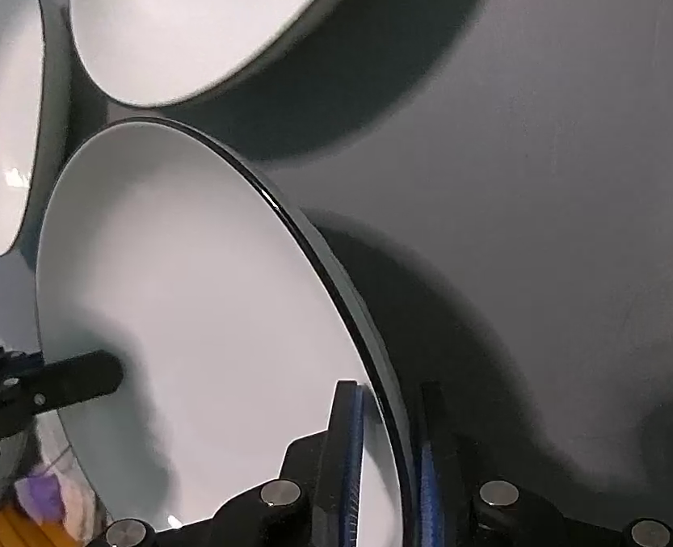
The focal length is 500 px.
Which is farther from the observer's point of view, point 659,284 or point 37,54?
point 37,54

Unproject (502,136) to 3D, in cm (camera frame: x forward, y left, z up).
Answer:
(11.9, -4.2, 3.5)

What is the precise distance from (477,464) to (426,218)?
2.79 inches

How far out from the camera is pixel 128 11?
0.177 meters

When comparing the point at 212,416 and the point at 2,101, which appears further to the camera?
the point at 2,101

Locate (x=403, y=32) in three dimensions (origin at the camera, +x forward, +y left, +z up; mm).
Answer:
(129, -18, 68)

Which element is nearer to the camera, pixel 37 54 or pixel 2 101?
pixel 37 54

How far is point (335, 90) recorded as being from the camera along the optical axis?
14.4 centimetres

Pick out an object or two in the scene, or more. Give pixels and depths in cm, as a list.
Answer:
- grey table (604, 74): 10.2 cm

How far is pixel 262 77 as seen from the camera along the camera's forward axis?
15.9cm

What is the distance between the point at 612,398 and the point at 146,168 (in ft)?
0.492

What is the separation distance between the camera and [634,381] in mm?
109

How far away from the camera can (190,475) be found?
180 mm

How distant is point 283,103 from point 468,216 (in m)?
0.072

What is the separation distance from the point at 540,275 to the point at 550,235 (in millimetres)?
11

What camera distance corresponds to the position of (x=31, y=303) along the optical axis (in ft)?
0.981

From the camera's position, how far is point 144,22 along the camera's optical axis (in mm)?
176

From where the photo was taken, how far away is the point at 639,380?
0.108m
